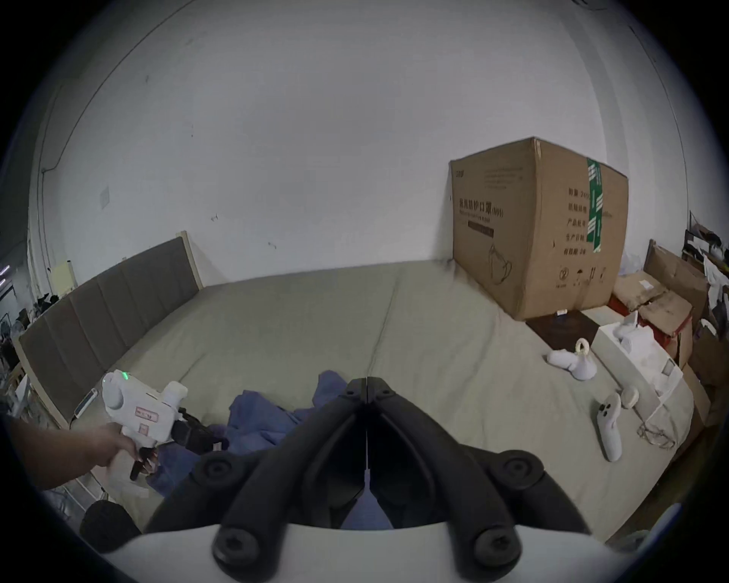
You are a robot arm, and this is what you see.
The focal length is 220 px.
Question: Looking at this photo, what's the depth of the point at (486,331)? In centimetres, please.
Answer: 49.6

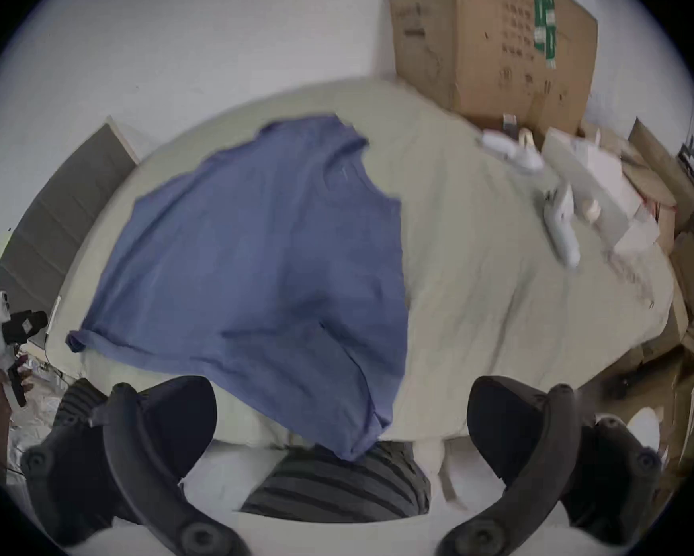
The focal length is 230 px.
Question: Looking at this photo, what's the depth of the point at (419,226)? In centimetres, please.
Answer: 26.6

